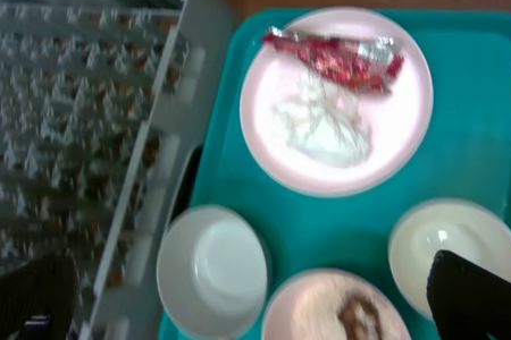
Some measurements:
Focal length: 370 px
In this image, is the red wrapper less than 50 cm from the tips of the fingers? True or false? true
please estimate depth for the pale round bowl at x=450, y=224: 23.9 cm
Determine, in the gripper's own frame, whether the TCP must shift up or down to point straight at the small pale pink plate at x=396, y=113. down
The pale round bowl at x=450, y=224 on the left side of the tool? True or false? false
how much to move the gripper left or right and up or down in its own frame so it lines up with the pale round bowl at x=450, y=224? right by 12.9 cm, down by 8.2 cm
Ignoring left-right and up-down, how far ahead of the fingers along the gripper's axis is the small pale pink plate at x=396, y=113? 24.3 cm
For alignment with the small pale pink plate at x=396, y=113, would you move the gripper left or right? right
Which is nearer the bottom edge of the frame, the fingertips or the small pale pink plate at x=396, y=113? the fingertips
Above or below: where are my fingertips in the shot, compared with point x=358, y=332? above
